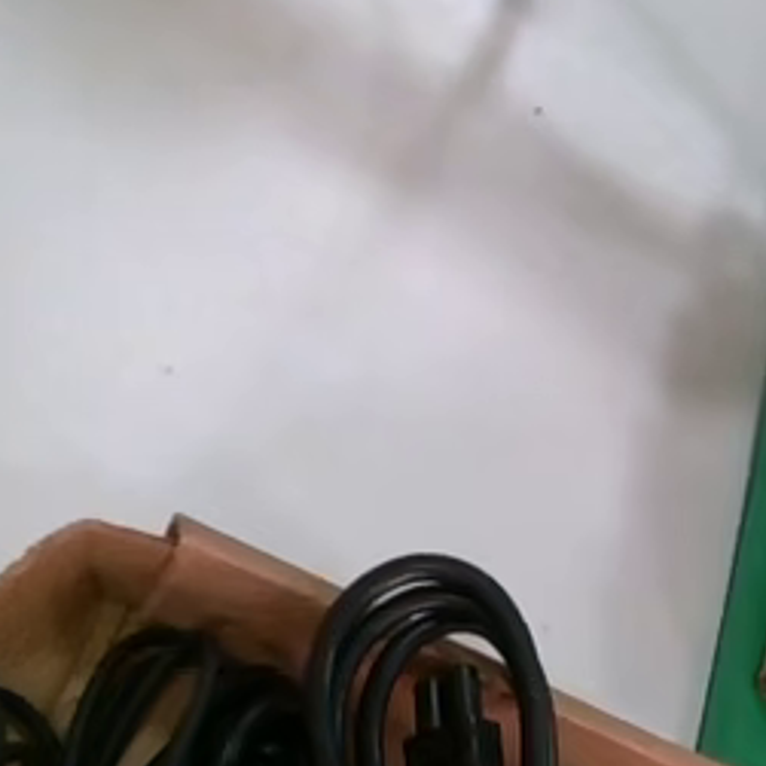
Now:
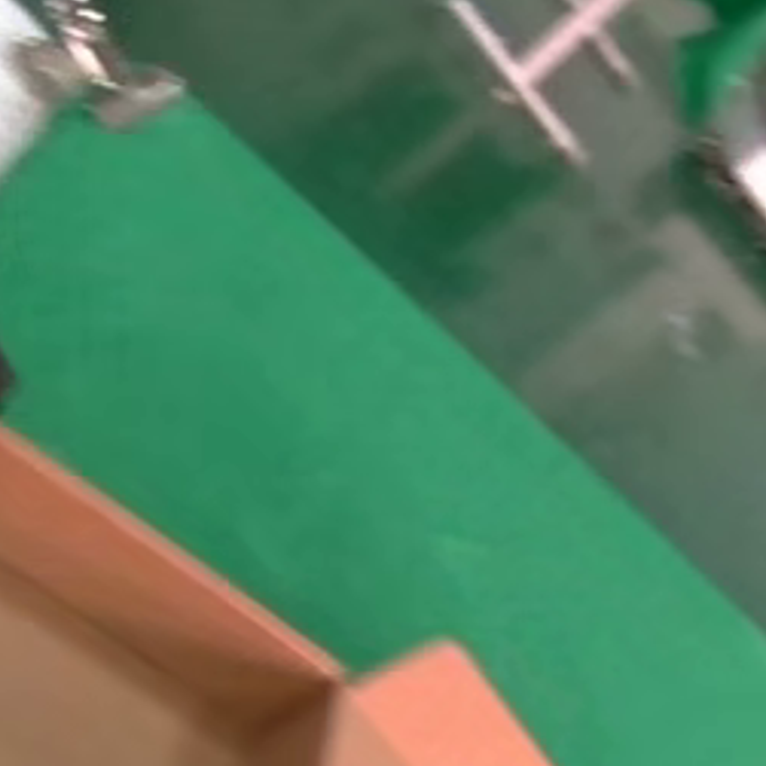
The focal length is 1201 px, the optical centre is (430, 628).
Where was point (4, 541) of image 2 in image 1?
out of view
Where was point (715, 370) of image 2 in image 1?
out of view
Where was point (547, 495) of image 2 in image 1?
out of view
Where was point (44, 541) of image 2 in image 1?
out of view
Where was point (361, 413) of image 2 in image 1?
out of view
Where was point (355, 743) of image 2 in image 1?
out of view
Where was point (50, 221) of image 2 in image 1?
out of view
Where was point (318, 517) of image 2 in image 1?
out of view
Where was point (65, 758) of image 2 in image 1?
out of view
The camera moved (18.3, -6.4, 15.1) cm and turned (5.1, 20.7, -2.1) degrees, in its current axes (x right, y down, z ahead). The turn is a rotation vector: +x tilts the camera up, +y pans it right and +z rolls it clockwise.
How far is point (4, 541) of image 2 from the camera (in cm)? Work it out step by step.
Match in image 1: out of view, so can't triangulate
Depth by eye ≈ 40.3 cm
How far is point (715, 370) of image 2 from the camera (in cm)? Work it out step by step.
Match in image 1: out of view, so can't triangulate
Depth by eye ≈ 368.0 cm
